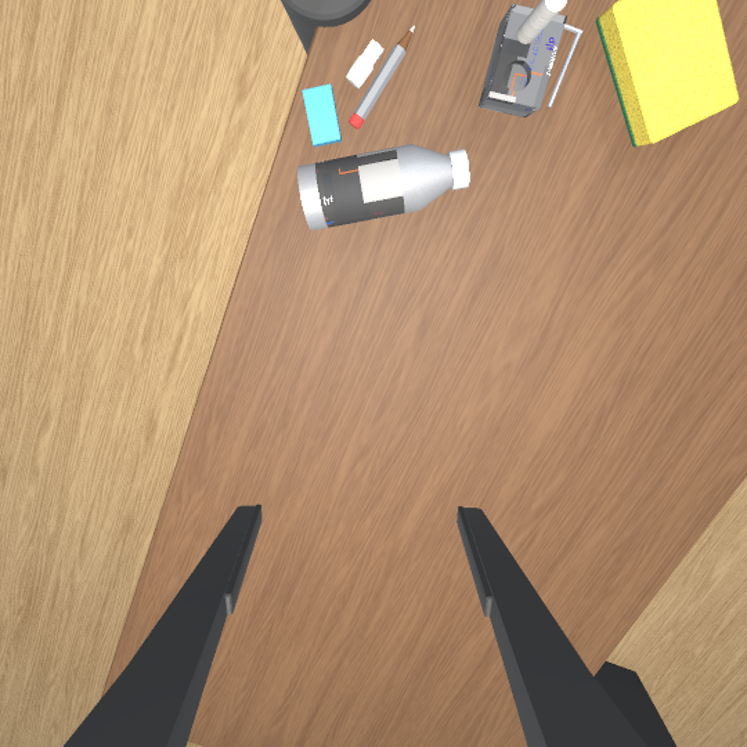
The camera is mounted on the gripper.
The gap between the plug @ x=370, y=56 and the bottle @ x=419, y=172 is 2.1 in.
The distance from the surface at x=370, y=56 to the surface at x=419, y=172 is 4.2 in.
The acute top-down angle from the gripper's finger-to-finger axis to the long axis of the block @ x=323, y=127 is 79 degrees.
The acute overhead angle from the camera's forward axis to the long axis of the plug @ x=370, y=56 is 37 degrees.
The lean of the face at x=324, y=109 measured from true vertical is 90 degrees.
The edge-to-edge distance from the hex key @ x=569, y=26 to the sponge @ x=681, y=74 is 0.4 in.
